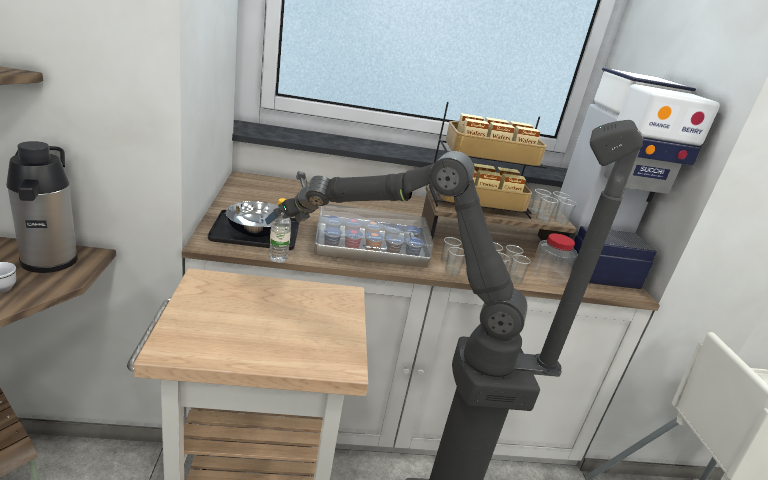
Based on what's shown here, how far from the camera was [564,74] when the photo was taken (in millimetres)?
2498

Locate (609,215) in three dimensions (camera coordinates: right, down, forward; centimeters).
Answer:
(57.0, -6.2, 128.5)

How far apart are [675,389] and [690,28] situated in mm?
1427

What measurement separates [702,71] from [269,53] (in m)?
1.77

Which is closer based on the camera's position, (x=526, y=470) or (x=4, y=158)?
(x=4, y=158)

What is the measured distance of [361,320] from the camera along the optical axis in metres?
1.52

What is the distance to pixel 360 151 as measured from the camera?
2.38 metres

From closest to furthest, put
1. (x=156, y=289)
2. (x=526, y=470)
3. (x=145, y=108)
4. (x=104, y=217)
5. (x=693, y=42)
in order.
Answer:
(x=145, y=108) → (x=104, y=217) → (x=156, y=289) → (x=693, y=42) → (x=526, y=470)

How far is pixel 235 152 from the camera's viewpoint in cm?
234.9

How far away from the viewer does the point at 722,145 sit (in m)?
1.68

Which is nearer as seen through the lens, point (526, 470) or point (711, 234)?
point (711, 234)

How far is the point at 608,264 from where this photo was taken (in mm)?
1909

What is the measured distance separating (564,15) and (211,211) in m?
1.82

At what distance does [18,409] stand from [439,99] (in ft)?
7.29

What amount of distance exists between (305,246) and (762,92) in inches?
60.89

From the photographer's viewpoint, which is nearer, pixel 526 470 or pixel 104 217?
pixel 104 217

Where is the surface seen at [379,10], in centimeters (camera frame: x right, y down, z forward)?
(-2.1, -104.7, 232.0)

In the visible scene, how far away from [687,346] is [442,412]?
1.00 meters

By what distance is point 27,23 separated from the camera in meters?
1.36

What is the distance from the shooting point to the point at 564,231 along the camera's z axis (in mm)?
2000

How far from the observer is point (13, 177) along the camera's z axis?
53.98 inches

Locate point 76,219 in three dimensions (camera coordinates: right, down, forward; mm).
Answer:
(-977, -65, 1615)

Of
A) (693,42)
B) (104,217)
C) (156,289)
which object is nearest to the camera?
(104,217)
